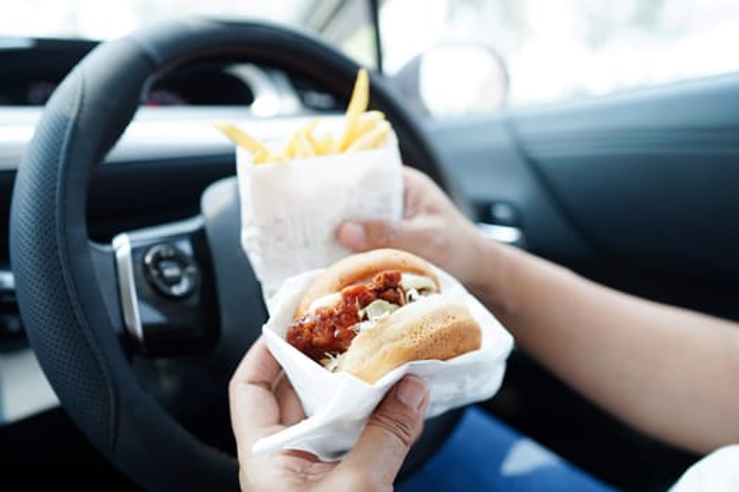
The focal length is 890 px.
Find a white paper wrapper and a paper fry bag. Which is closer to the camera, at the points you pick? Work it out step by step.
White paper wrapper: pixel (356, 395), depth ≈ 48.9 cm
Paper fry bag: pixel (311, 207), depth ≈ 58.9 cm
Depths: 48.9 < 58.9
Closer to the camera: white paper wrapper
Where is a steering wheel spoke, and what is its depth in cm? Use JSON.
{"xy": [166, 288], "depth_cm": 65.8}
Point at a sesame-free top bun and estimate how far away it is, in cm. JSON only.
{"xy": [413, 338], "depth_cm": 50.6}
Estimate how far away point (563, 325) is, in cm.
78.0
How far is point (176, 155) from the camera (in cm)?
90.3
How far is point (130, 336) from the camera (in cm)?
63.6
